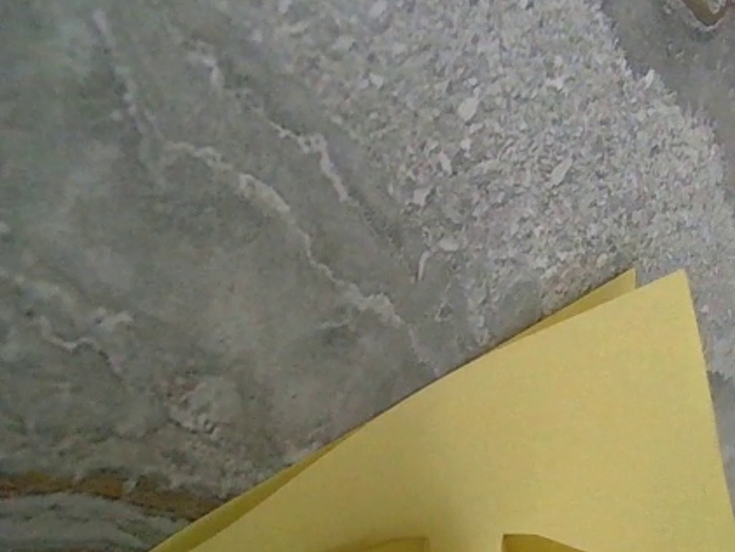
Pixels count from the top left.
<question>What is the distance between the camera and the surface at (224, 142) in inches? Roughly is fine.</question>
<answer>3 inches</answer>
<question>Checking: how far is the paper located at (583, 439) from my camera right now in inches? Roughly is fine.</question>
<answer>4 inches</answer>
<question>Work out how far the surface at (254, 46) is from the camera's viewpoint. Use inches. Roughly is fine.</question>
<answer>3 inches</answer>
<question>Which would the camera see as farther away: the surface at (671, 467) or the surface at (540, 301)?</question>
<answer>the surface at (671, 467)</answer>
<question>Report the depth value at the surface at (404, 252). Use inches. Roughly is fine.</question>
<answer>3 inches</answer>
